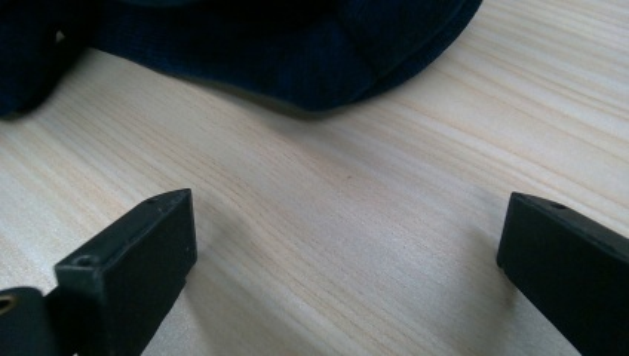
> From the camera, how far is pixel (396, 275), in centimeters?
about 10 centimeters
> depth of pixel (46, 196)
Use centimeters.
about 11 centimeters
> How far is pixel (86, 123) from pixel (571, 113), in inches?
about 7 inches
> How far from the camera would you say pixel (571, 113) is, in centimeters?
about 12 centimeters
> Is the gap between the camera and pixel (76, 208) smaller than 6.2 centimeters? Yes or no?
no
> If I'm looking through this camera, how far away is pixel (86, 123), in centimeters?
about 12 centimeters
